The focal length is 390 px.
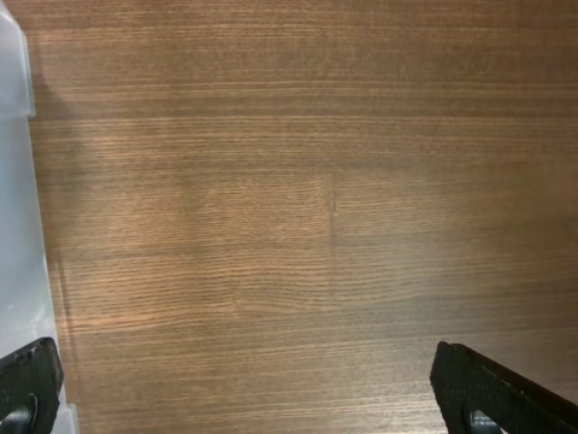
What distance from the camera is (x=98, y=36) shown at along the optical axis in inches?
10.48

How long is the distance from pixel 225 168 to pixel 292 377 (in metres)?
0.162

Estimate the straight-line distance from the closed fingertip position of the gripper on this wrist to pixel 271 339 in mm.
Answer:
200

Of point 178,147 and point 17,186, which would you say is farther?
point 178,147

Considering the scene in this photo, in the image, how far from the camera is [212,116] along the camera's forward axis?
282 mm

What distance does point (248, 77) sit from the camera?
288 millimetres

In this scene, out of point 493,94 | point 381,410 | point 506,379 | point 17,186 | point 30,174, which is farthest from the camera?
point 493,94

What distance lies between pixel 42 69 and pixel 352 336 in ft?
0.971

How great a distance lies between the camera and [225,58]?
28.5cm

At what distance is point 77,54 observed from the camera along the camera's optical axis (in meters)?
0.263

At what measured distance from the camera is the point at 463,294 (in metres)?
0.319

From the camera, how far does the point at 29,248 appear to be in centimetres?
22.7

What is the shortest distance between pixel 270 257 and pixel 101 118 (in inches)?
6.15

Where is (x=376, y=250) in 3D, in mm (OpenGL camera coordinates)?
(66, -25, -305)

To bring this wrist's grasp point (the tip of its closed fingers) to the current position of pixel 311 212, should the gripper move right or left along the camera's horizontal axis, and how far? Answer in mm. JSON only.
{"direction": "right", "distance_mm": 24}

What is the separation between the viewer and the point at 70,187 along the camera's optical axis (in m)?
0.261

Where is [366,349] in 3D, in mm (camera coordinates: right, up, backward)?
(58, -100, -302)

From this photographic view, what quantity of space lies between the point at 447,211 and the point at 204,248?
19.1 cm

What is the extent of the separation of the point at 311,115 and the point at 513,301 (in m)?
0.220

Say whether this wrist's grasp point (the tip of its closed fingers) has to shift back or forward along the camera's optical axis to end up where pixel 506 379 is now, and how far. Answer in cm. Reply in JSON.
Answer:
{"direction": "back", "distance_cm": 2.0}

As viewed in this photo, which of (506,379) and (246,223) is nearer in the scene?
(506,379)

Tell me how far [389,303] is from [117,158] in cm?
22.9

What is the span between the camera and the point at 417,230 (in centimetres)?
31.2

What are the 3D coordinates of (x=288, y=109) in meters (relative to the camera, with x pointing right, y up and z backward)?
(-0.001, 0.081, -0.293)

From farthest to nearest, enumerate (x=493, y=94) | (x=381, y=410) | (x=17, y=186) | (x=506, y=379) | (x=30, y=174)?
(x=493, y=94), (x=381, y=410), (x=30, y=174), (x=17, y=186), (x=506, y=379)

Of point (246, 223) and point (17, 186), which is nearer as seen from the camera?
point (17, 186)

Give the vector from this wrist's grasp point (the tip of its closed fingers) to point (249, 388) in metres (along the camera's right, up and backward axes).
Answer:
(-0.021, -0.091, -0.189)
